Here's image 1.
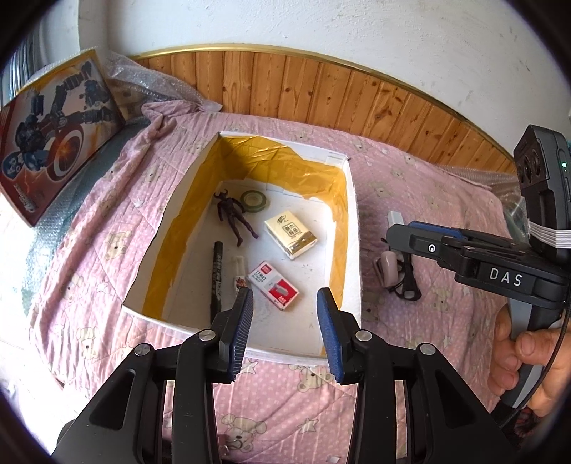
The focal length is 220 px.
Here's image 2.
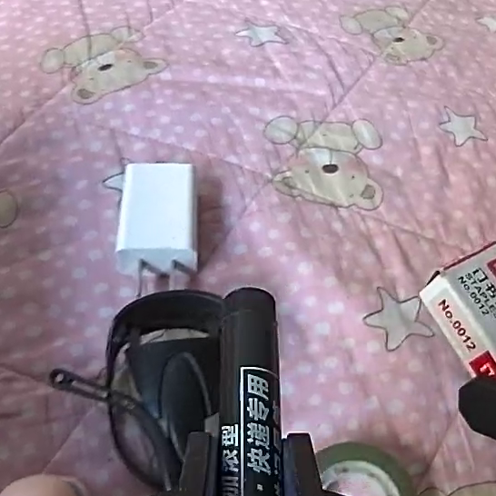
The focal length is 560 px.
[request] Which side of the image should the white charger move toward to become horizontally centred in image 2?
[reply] right
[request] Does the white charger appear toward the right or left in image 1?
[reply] right
